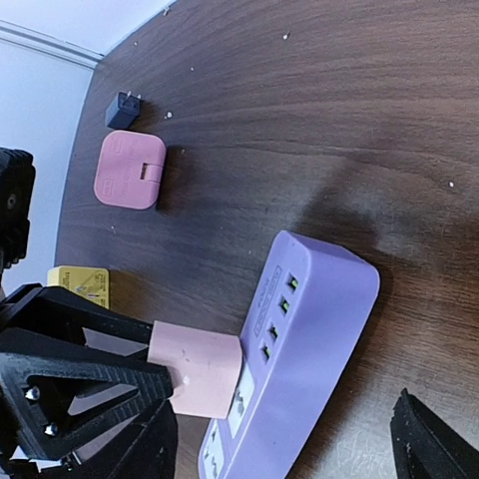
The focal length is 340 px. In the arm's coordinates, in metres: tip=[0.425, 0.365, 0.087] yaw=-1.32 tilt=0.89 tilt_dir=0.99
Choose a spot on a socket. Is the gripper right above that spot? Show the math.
Socket: pixel (317, 289)
Spot straight below the gripper: (381, 375)
Offset right in the picture ≈ -0.004 m
Offset up in the picture ≈ 0.040 m
Picture right, in the arm's axes = (cos(yaw), sin(yaw)) = (cos(-1.32), sin(-1.32)) = (0.248, -0.969)
Picture up, in the arm's axes = (-sin(yaw), cos(yaw)) = (0.969, 0.248)
Move = offset right × picture right + offset up × picture up = -0.004 × (0.248, -0.969) + 0.040 × (0.969, 0.248) = (0.038, 0.014) m
Target = tip + move = (0.425, 0.365) + (0.038, 0.014) = (0.463, 0.379) m
Distance to move = √(0.038² + 0.014²) = 0.040 m
Lined up (within 0.02 m)? 0.040 ≥ 0.02, so no
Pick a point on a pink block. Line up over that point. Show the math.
Pink block: pixel (202, 359)
Spot straight below the gripper: (381, 375)
Offset right in the picture ≈ -0.055 m
Offset up in the picture ≈ 0.011 m
Picture right, in the arm's axes = (cos(yaw), sin(yaw)) = (cos(-1.32), sin(-1.32)) = (0.248, -0.969)
Picture up, in the arm's axes = (-sin(yaw), cos(yaw)) = (0.969, 0.248)
Move = offset right × picture right + offset up × picture up = -0.055 × (0.248, -0.969) + 0.011 × (0.969, 0.248) = (-0.003, 0.056) m
Target = tip + move = (0.425, 0.365) + (-0.003, 0.056) = (0.422, 0.421) m
Distance to move = √((-0.003)² + 0.056²) = 0.056 m
Already lined up (within 0.02 m)? 0.056 ≥ 0.02, so no
